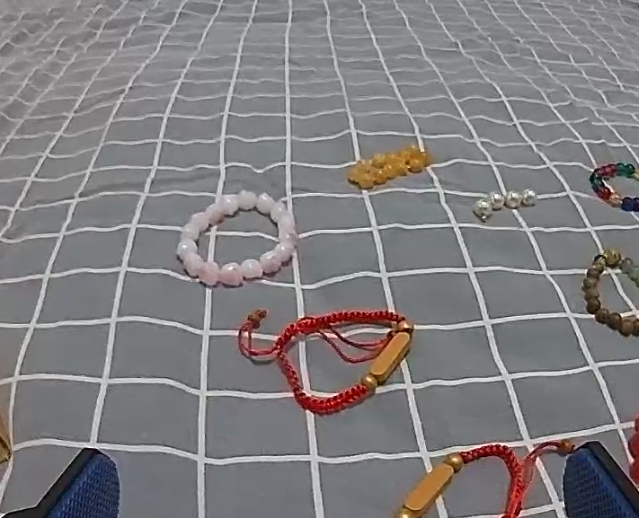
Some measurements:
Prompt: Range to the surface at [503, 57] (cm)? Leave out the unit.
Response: 59.2

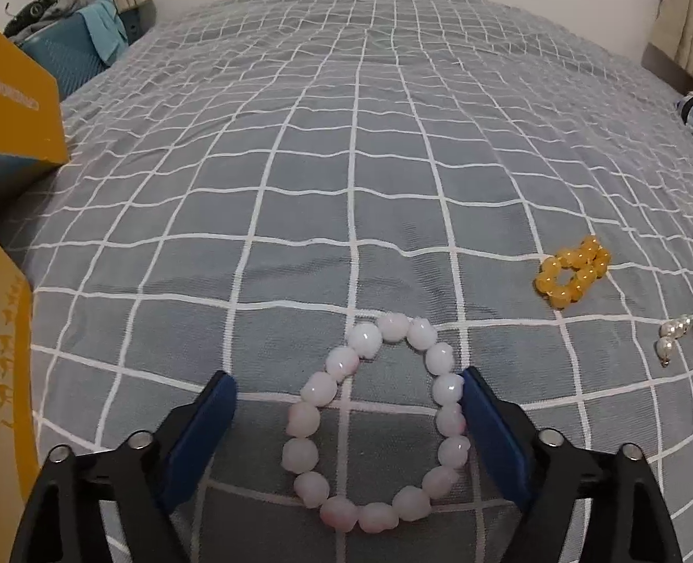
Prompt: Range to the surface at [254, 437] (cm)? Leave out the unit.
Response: 9.5

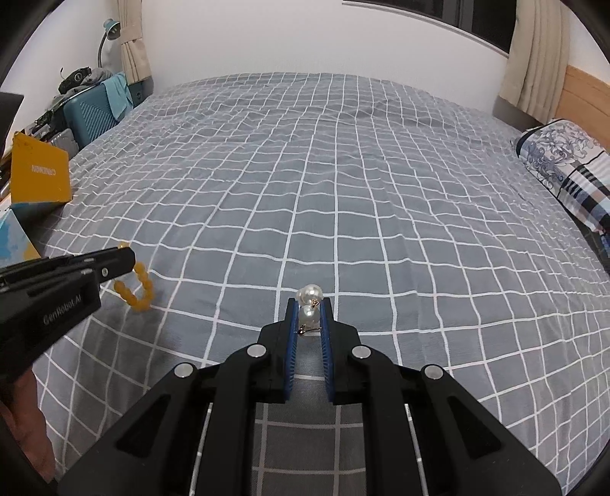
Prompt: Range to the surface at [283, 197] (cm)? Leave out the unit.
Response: 29.8

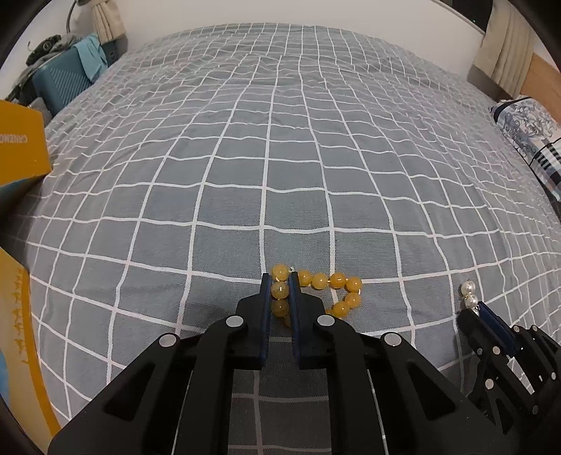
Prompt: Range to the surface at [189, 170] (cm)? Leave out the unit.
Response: 17.5

